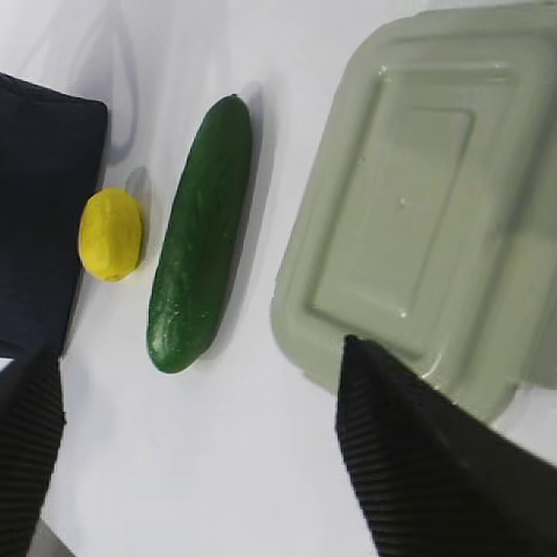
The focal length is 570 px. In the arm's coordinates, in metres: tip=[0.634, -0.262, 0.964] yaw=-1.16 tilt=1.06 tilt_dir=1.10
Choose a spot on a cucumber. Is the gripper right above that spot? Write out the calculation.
Cucumber: at (193, 273)
Spot straight below the gripper: (494, 402)
Offset right in the picture ≈ -0.146 m
Offset up in the picture ≈ 0.081 m
Picture right, in the arm's axes = (cos(yaw), sin(yaw)) = (cos(-1.16), sin(-1.16)) = (0.399, -0.917)
Picture up, in the arm's axes = (-sin(yaw), cos(yaw)) = (0.917, 0.399)
Move = offset right * picture right + offset up * picture up = -0.146 * (0.399, -0.917) + 0.081 * (0.917, 0.399) = (0.016, 0.166) m
New position = tip + move = (0.634, -0.262) + (0.016, 0.166) = (0.650, -0.096) m
Distance to move = sqrt(0.016^2 + 0.166^2) = 0.167 m
Lined up (within 0.02 m)? 0.167 >= 0.02, so no
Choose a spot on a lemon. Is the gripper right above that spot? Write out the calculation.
Lemon: at (110, 234)
Spot straight below the gripper: (494, 402)
Offset right in the picture ≈ -0.234 m
Offset up in the picture ≈ 0.129 m
Picture right, in the arm's axes = (cos(yaw), sin(yaw)) = (cos(-1.16), sin(-1.16)) = (0.399, -0.917)
Picture up, in the arm's axes = (-sin(yaw), cos(yaw)) = (0.917, 0.399)
Move = offset right * picture right + offset up * picture up = -0.234 * (0.399, -0.917) + 0.129 * (0.917, 0.399) = (0.025, 0.266) m
New position = tip + move = (0.634, -0.262) + (0.025, 0.266) = (0.659, 0.004) m
Distance to move = sqrt(0.025^2 + 0.266^2) = 0.267 m
Lined up (within 0.02 m)? 0.267 >= 0.02, so no
